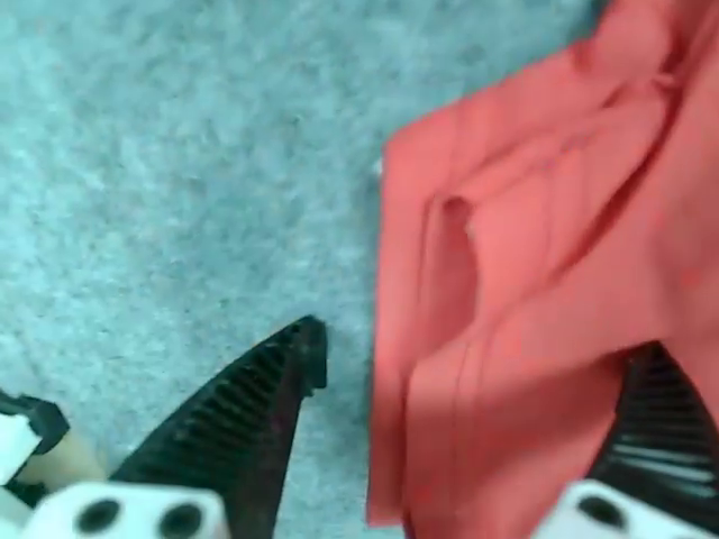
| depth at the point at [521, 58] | 0.087 m |
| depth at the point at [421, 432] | 0.120 m |
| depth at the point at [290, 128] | 0.096 m |
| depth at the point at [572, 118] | 0.090 m |
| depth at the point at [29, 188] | 0.108 m |
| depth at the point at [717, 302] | 0.096 m |
